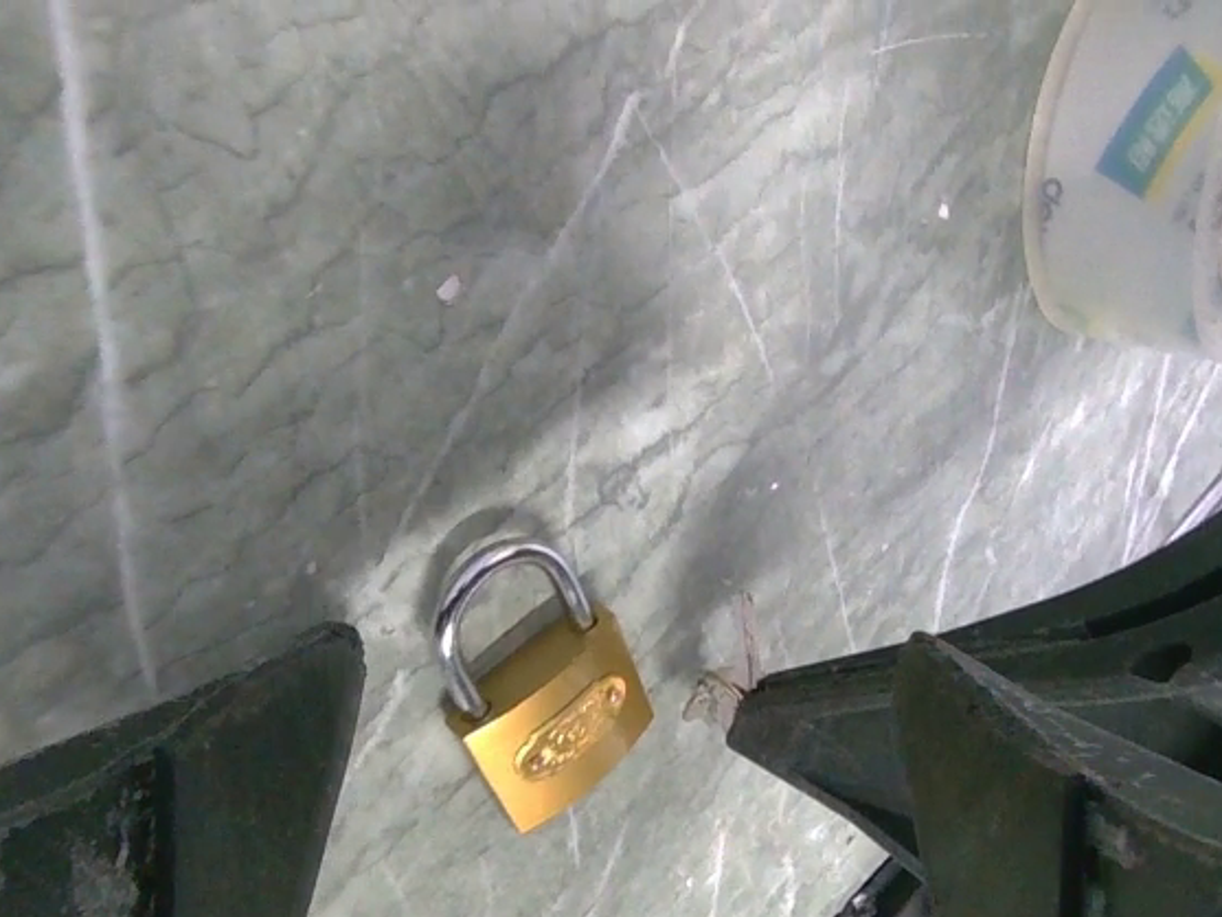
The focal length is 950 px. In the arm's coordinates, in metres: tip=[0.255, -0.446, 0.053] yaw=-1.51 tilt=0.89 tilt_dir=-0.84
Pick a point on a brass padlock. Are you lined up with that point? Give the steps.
Brass padlock: at (542, 718)
Going straight down, the gripper lands at: (499, 577)
Offset right in the image ≈ 0.000 m
Offset up in the image ≈ -0.025 m
Image right, in the arm's axes = (cos(yaw), sin(yaw)) = (cos(-1.51), sin(-1.51)) = (0.061, -0.998)
Image up, in the arm's axes = (-sin(yaw), cos(yaw)) = (0.998, 0.061)
Move = offset right × image right + offset up × image up = 0.000 × (0.061, -0.998) + (-0.025) × (0.998, 0.061) = (-0.025, -0.002) m
Target = tip + move = (0.255, -0.446) + (-0.025, -0.002) = (0.230, -0.448) m
Length of the move = √((-0.025)² + (-0.002)²) = 0.025 m
Lined up (within 0.02 m)? 0.025 ≥ 0.02, so no
